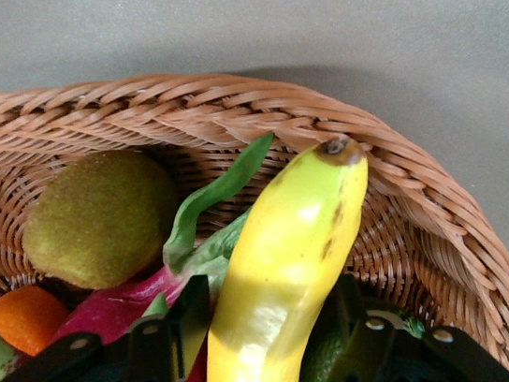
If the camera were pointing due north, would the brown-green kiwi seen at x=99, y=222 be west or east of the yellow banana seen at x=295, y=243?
West

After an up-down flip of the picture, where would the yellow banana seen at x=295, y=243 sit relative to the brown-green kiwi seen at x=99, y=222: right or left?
Right

